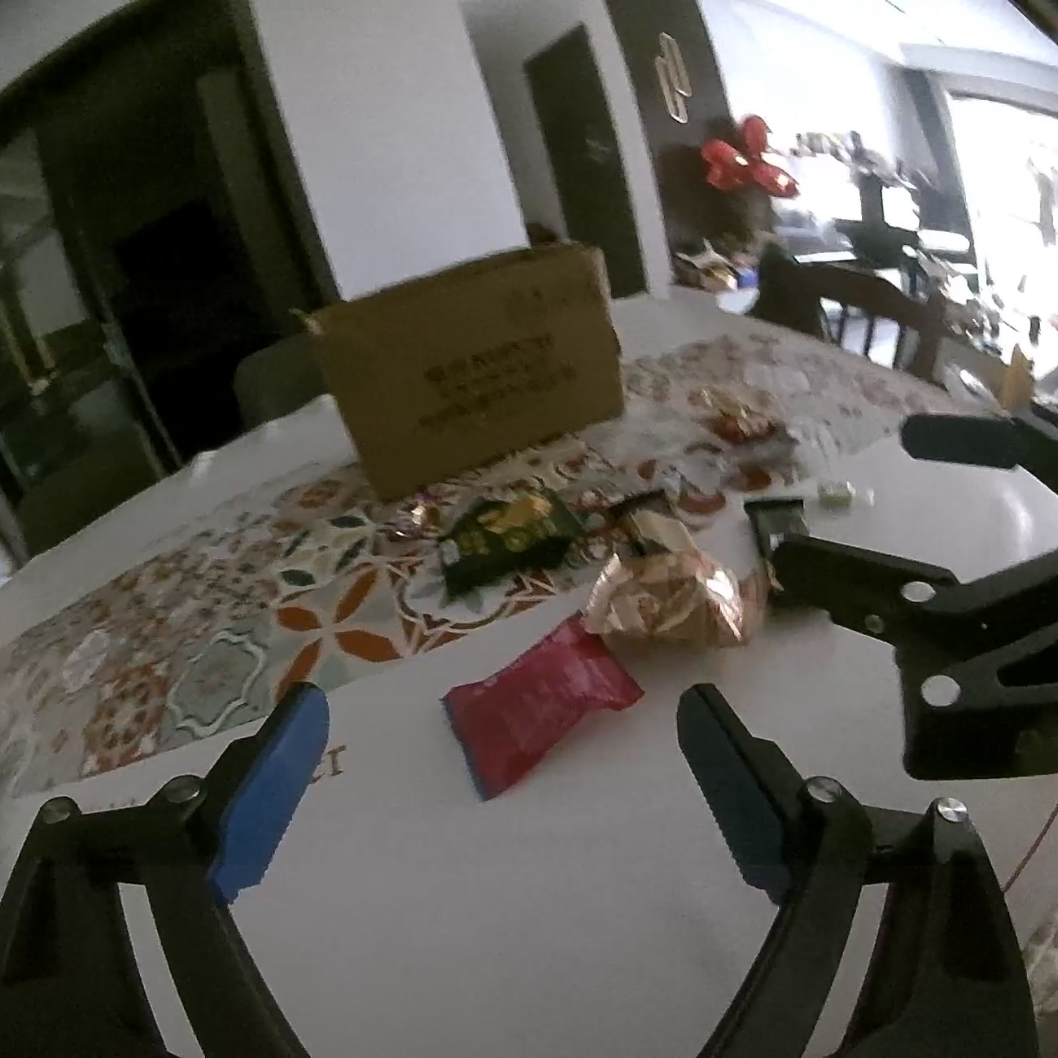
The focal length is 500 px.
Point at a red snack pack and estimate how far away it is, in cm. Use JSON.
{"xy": [509, 718], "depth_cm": 20.1}
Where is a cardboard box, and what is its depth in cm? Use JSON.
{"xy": [477, 361], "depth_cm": 35.3}
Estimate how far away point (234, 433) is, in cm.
151.2
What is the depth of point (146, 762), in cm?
23.8
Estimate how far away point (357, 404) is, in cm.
34.2
